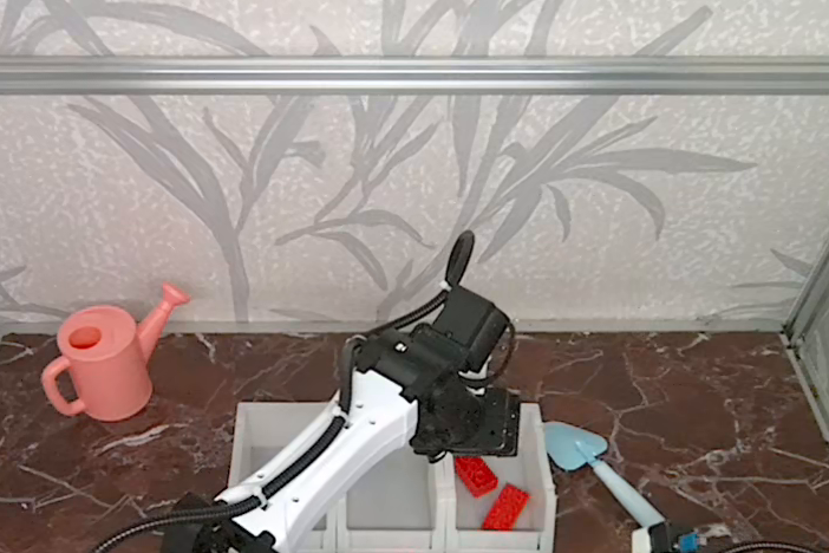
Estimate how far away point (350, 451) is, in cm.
66.8
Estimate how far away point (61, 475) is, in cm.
107.6
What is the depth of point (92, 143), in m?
1.05
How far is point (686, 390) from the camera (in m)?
1.17
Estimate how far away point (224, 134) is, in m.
1.04
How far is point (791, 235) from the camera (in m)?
1.16
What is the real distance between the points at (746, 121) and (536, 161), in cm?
24.8
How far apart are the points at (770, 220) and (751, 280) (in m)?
0.11
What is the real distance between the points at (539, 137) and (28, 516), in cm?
76.5
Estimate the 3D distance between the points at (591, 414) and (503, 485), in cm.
18.8
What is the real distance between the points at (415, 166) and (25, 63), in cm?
46.1
